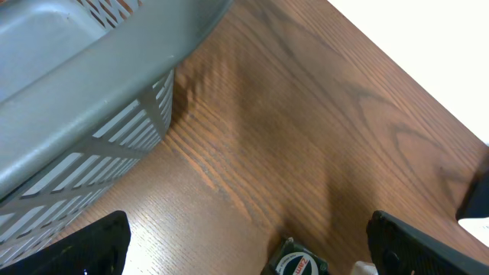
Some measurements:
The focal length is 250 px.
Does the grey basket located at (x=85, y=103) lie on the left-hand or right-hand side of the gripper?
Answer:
For alignment with the grey basket located at (x=85, y=103), the direction of travel is left.
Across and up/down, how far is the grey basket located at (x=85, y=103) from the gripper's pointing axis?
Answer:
The in-plane displacement from the gripper axis to the grey basket located at (x=85, y=103) amounts to 5.1 centimeters left and 4.7 centimeters up.
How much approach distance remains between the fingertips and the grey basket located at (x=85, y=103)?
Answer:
Measured along the approach axis, the fingertips are short of the grey basket located at (x=85, y=103) by 0.6 centimeters.
